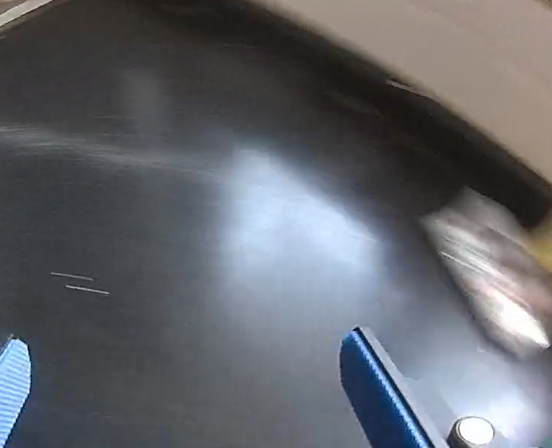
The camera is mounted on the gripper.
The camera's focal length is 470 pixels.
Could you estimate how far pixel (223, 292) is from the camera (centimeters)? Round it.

approx. 30 centimeters

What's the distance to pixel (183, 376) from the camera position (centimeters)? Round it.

approx. 27 centimeters

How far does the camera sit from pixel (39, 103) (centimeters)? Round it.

approx. 37 centimeters

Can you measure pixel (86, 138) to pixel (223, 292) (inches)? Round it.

approx. 7 inches

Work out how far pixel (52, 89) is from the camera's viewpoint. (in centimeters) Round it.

approx. 39 centimeters

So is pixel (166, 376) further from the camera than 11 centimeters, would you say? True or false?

true

